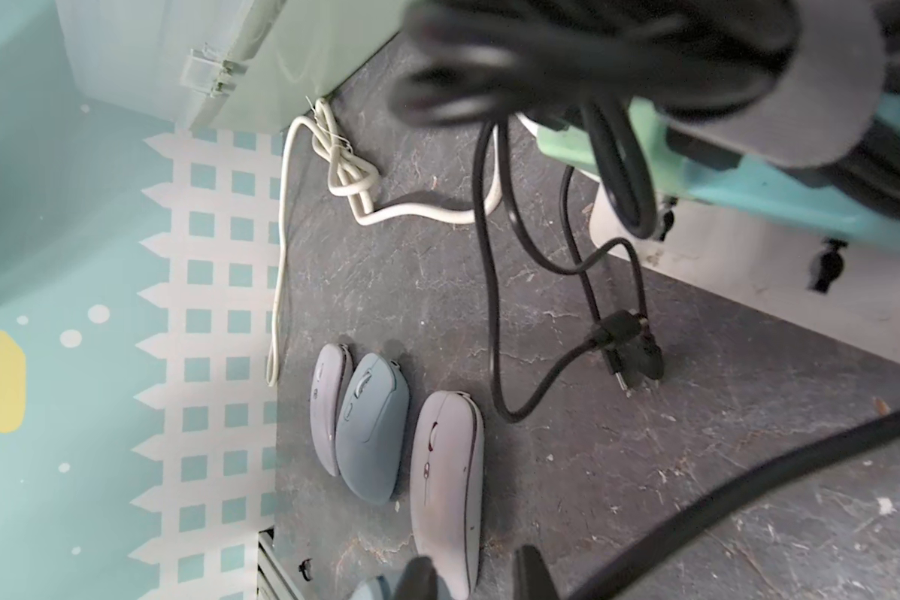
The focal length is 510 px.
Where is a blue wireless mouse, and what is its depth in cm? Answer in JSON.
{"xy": [375, 399], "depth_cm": 35.9}
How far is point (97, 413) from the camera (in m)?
0.611
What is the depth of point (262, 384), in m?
0.721
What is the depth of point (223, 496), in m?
0.689
